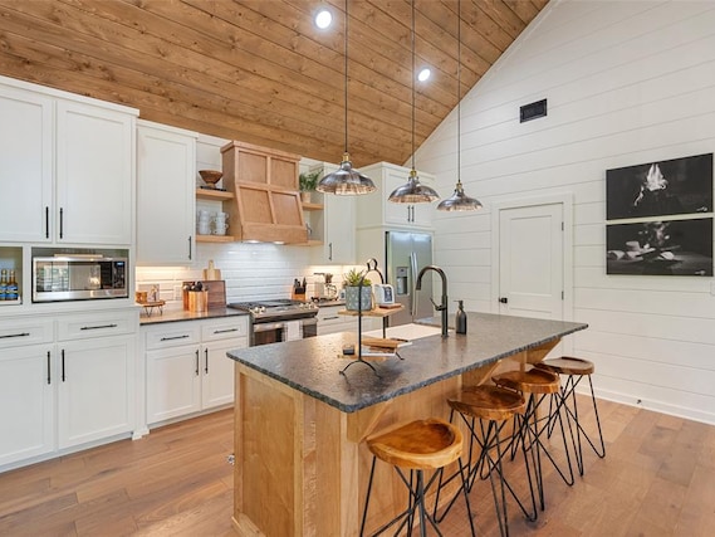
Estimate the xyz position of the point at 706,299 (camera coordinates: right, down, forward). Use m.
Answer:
(3.09, 0.28, 3.54)

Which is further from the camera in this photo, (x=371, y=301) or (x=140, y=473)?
(x=140, y=473)

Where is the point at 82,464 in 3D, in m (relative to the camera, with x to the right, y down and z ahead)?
(-1.94, 1.38, 2.59)

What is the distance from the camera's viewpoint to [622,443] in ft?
10.2

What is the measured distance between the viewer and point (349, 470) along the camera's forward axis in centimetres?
160

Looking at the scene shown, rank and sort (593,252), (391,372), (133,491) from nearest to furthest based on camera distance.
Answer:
(391,372), (133,491), (593,252)

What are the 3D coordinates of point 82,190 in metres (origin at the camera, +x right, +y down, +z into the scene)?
(-2.05, -0.58, 2.75)

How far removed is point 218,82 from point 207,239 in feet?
4.94

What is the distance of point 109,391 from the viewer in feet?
9.36

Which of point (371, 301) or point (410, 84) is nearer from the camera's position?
point (371, 301)

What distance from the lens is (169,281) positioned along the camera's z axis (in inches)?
151

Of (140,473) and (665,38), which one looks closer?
(140,473)

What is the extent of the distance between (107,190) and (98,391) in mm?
1533

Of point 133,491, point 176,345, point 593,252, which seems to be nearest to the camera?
point 133,491

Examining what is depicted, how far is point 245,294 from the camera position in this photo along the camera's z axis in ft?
14.5

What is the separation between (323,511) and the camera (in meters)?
1.60

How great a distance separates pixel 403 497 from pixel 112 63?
12.6ft

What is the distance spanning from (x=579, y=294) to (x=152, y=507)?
4300mm

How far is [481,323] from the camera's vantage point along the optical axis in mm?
2945

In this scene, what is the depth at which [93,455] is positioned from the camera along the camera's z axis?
271cm

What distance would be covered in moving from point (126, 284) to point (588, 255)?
14.7ft

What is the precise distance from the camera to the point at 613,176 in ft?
13.0

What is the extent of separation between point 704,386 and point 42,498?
520cm
